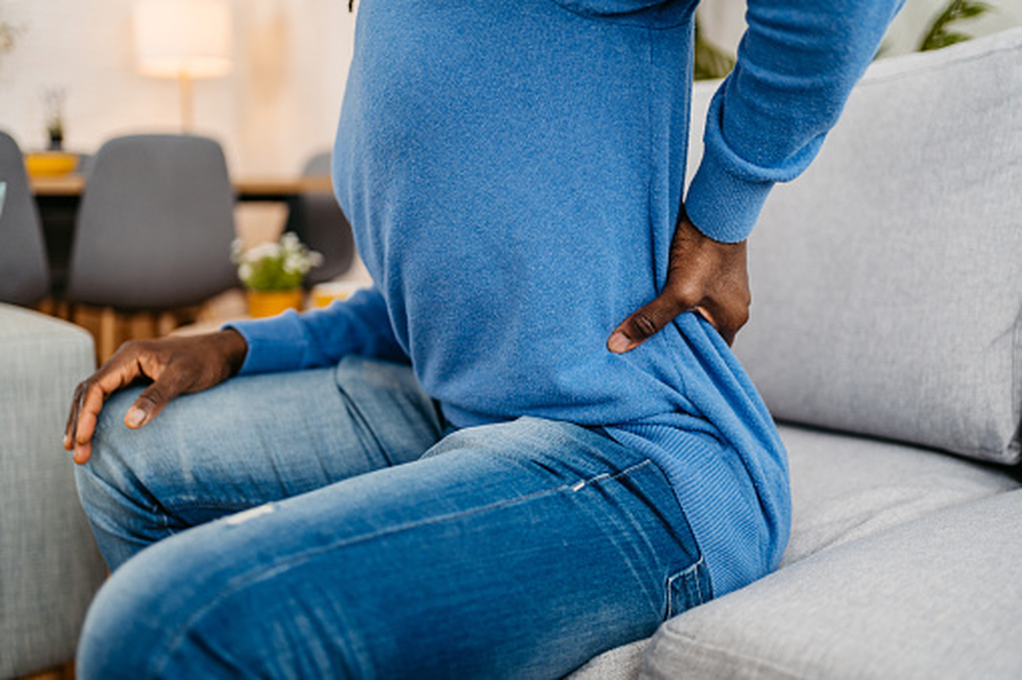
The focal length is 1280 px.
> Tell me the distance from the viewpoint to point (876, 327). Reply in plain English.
The camera sees point (876, 327) at a depth of 1.64 meters.
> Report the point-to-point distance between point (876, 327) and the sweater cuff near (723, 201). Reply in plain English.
The direct distance between point (876, 327) and the sweater cuff near (723, 201) works out to 0.48 meters.
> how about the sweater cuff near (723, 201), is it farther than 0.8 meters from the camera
Yes
